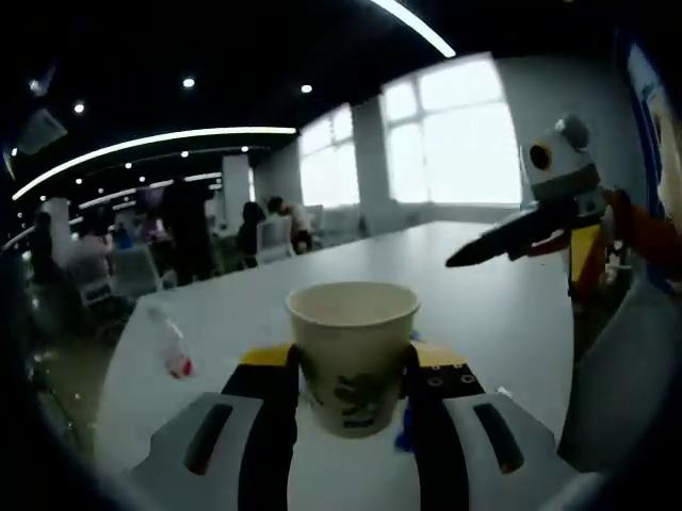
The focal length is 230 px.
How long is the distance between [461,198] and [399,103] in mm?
1495

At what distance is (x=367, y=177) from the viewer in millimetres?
3180

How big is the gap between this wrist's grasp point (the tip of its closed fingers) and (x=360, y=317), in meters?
0.017

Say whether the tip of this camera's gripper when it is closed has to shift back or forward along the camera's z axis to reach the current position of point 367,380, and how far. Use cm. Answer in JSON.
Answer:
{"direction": "back", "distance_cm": 3.9}

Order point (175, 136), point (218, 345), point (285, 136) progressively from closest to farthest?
point (218, 345) < point (175, 136) < point (285, 136)

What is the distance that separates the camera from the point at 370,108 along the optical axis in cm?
281.3

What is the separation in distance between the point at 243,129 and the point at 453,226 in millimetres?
3707

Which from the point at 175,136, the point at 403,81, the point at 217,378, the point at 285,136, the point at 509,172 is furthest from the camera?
the point at 285,136

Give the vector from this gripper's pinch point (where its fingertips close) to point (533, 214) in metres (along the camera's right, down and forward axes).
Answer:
(0.179, -0.084, 0.038)

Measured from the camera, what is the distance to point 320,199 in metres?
4.207

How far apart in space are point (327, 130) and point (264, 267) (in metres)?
3.467

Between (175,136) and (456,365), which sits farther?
(175,136)

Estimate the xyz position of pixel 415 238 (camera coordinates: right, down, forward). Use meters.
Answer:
(0.403, -0.066, 1.356)

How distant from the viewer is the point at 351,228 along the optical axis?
2.742 meters

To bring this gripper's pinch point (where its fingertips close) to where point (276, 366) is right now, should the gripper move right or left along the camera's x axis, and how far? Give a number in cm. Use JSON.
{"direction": "left", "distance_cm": 2.8}

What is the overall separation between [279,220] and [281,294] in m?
1.716

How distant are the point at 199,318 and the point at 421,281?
2.219 feet

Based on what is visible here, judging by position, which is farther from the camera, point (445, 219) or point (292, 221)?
point (292, 221)

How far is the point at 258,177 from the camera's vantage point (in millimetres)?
5976

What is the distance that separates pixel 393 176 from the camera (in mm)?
2836

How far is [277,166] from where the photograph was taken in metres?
5.241

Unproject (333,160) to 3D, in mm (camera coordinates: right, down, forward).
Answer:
(-290, -1559, 3722)

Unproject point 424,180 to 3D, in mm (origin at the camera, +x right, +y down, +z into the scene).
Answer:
(896, -828, 2513)

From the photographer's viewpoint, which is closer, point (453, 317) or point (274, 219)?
point (453, 317)

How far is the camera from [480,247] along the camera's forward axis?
19.4 centimetres

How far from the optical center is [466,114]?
1870 millimetres

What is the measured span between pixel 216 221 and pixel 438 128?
5.099 meters
